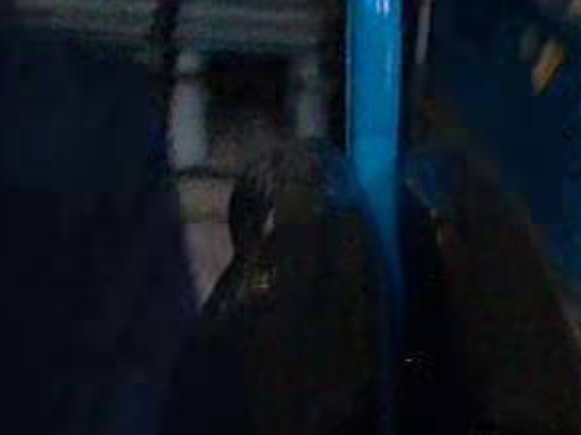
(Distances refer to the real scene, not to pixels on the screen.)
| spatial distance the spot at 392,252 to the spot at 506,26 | 68 cm |
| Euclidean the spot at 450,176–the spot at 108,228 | 29 cm |
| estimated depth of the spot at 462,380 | 6 cm |
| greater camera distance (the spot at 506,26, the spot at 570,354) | the spot at 506,26 |
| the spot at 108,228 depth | 36 cm |
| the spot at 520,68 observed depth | 69 cm |
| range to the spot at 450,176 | 8 cm |
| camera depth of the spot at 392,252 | 9 cm |
